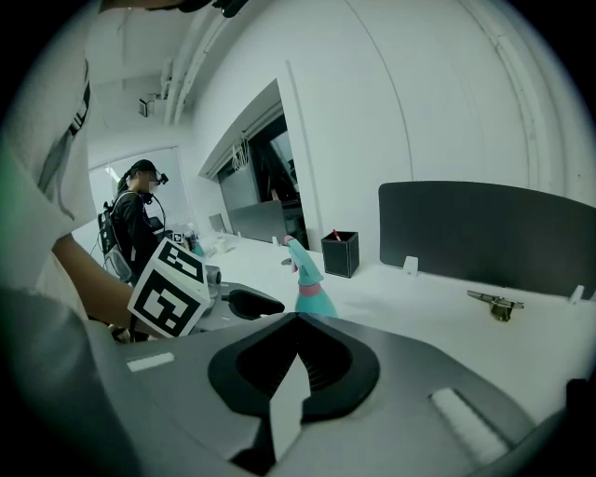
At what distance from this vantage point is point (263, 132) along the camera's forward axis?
0.915 meters

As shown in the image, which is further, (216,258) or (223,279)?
(216,258)

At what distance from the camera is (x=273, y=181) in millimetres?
1263

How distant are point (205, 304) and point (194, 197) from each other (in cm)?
205.1

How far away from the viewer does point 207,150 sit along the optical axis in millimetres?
1168

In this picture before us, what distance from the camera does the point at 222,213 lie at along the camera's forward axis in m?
1.881

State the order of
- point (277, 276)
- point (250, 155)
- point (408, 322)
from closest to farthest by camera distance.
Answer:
point (408, 322)
point (277, 276)
point (250, 155)

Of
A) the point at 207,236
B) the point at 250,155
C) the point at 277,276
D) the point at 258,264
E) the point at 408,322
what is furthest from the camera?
the point at 207,236

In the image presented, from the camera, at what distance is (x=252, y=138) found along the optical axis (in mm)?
968

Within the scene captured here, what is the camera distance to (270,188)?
4.175 feet

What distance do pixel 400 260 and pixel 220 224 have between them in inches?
59.99

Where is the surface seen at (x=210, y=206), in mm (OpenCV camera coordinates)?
(-1218, -446, 1755)

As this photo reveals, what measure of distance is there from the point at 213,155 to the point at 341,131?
127.1 centimetres

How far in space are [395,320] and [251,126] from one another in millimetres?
1303

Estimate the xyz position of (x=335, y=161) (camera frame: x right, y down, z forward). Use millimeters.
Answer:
(169, -344, 574)

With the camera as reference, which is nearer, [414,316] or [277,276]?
[414,316]

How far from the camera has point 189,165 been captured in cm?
144.0

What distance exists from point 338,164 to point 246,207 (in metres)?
0.572

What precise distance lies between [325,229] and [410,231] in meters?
0.475

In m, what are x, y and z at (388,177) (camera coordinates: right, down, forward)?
(0.348, -0.234, 0.460)

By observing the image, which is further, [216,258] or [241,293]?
[216,258]

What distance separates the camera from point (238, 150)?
1075 mm

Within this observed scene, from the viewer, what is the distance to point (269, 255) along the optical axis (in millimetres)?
647
